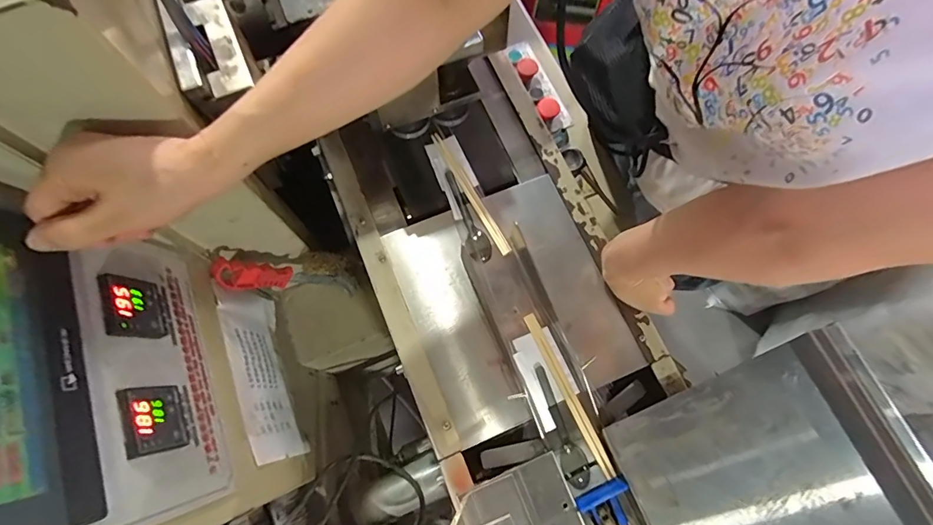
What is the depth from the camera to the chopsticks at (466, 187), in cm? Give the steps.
Edge pixels: (434, 132), (508, 254)
Actual size parallel to the image plane ≈ 18.5 cm
Size in pixels = √((508 − 434)² + (254 − 132)²) = 143 px
Focal length ≈ 450 px
Distance from the camera = focal length × actual size ÷ size in pixels = 450 × 18.5 ÷ 143 = 58.2 cm
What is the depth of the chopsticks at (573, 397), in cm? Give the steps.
Edge pixels: (528, 314), (612, 478)
Actual size parallel to the image plane ≈ 20.8 cm
Size in pixels = √((612 − 528)² + (478 − 314)²) = 184 px
Distance from the camera = focal length × actual size ÷ size in pixels = 450 × 20.8 ÷ 184 = 50.9 cm
